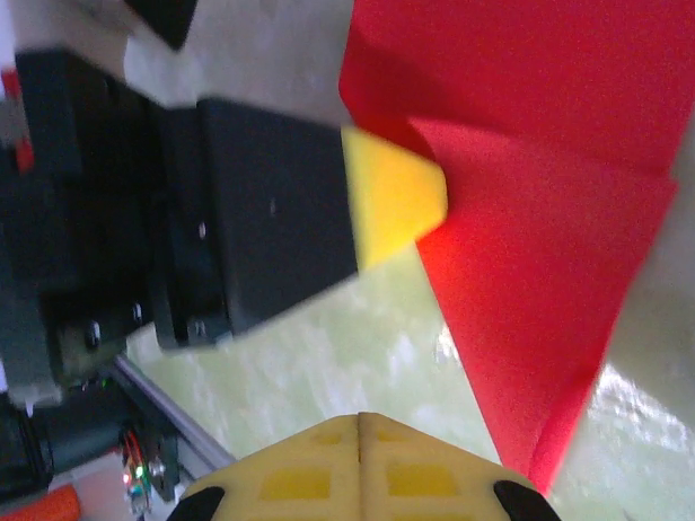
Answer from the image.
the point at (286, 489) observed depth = 7.3 cm
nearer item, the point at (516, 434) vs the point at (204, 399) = the point at (516, 434)
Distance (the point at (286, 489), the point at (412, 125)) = 10.6 cm
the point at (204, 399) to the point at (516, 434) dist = 21.1 cm
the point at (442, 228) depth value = 13.3 cm
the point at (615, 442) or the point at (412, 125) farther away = the point at (412, 125)
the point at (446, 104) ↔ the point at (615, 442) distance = 10.1 cm
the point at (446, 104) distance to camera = 12.7 cm
